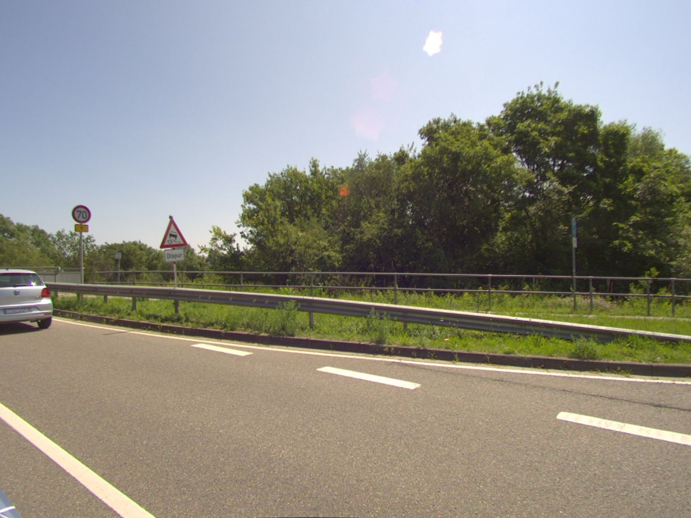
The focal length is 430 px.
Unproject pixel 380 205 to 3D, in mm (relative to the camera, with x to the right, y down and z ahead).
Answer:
(2153, -3312, 27479)

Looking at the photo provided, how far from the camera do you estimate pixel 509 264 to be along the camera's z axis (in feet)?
78.6

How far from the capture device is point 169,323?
9.97 m

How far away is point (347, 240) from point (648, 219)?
15380 mm

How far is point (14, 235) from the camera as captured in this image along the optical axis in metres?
55.4

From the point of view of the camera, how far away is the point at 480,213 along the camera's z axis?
24213 millimetres

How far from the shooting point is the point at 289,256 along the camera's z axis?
2514cm

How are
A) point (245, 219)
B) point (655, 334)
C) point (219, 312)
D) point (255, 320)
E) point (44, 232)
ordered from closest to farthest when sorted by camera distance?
point (655, 334) → point (255, 320) → point (219, 312) → point (245, 219) → point (44, 232)

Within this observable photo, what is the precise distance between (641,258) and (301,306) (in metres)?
21.4

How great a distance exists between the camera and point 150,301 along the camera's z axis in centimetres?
1297

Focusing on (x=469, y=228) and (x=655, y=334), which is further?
(x=469, y=228)

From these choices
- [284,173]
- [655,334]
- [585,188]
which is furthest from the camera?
[284,173]

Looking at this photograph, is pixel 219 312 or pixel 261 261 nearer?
pixel 219 312

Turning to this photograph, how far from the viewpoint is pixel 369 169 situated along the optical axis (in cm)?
2906

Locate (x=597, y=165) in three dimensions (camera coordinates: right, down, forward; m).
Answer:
(13.62, -4.97, 24.55)

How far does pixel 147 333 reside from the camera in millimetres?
9743

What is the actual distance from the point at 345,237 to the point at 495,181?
8.87 m

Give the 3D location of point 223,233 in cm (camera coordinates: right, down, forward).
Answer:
(-925, -190, 3211)

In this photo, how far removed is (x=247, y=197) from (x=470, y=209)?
17396 millimetres

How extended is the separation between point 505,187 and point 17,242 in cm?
5785

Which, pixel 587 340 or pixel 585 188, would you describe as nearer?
pixel 587 340

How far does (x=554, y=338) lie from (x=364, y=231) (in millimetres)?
15754

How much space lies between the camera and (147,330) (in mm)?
9809
